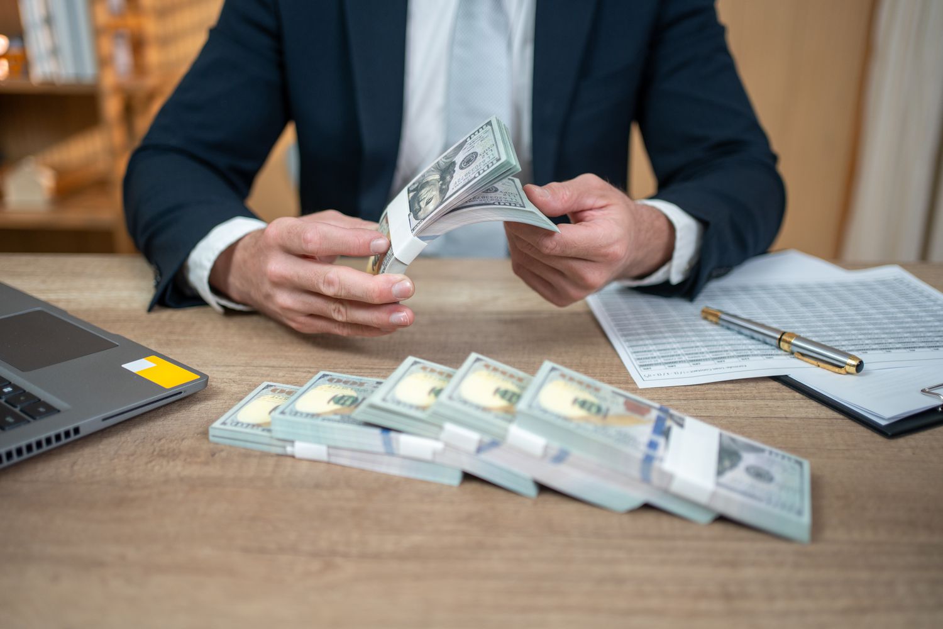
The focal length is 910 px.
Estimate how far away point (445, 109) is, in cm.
86.7
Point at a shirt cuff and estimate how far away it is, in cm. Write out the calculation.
Position in the image: (210, 255)
Opposite edges: (200, 296), (237, 216)
Span in pixels = √((237 − 200)² + (296 − 216)²) = 88 px
Actual span ≈ 6.2 cm
Depth = focal length × actual span / span in pixels = 910 × 6.2 / 88 = 64.1 cm
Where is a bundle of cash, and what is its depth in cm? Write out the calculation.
Position in the image: (667, 451)
Opposite edges: (523, 392), (809, 508)
Span in pixels = √((809 − 523)² + (508 − 392)²) = 309 px
Actual span ≈ 14.6 cm
Depth = focal length × actual span / span in pixels = 910 × 14.6 / 309 = 43.0 cm
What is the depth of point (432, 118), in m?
0.867
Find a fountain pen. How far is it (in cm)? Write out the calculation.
Position in the image: (789, 342)
Opposite edges: (701, 311), (861, 368)
Span in pixels = √((861 − 701)² + (368 − 311)²) = 170 px
Actual span ≈ 10.7 cm
Depth = focal length × actual span / span in pixels = 910 × 10.7 / 170 = 57.3 cm
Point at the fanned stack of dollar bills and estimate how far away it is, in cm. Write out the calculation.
Position in the image: (525, 438)
Opposite edges: (242, 400), (808, 481)
Span in pixels = √((808 − 242)² + (481 − 400)²) = 572 px
Actual span ≈ 27.7 cm
Depth = focal length × actual span / span in pixels = 910 × 27.7 / 572 = 44.1 cm
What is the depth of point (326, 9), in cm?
79.5
